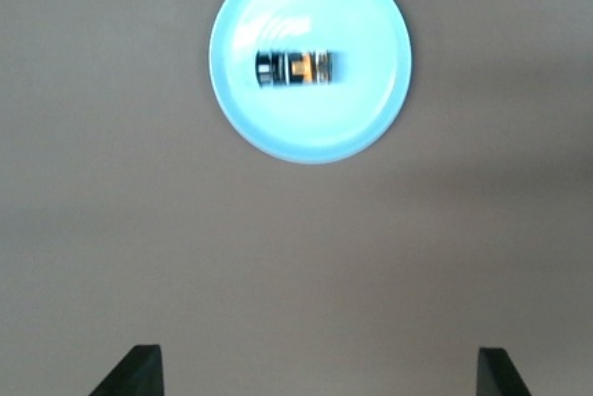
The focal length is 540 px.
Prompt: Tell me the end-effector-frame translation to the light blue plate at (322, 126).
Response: Left by 2.0 cm, then up by 7.7 cm, then forward by 35.8 cm.

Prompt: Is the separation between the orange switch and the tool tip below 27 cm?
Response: No.

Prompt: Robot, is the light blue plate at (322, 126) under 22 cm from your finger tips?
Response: No.

